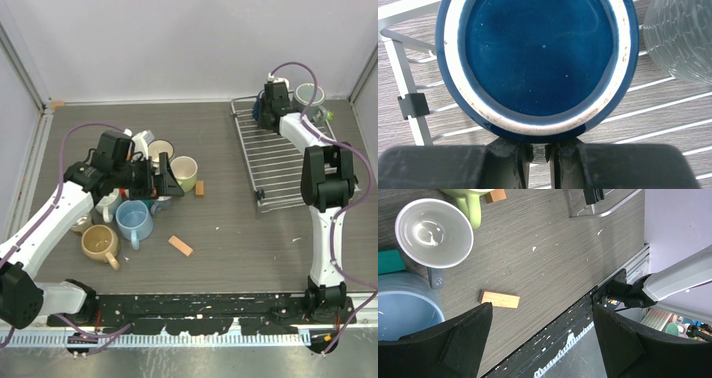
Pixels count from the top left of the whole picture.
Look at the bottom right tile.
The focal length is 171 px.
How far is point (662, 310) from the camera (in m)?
0.823
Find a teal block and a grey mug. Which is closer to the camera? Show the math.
Teal block: at (390, 261), depth ≈ 20.0 cm
Grey mug: at (435, 232), depth ≈ 23.4 cm
Depths: 20.0 < 23.4
Answer: teal block
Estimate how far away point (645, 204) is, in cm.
62.5
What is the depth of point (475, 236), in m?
0.278
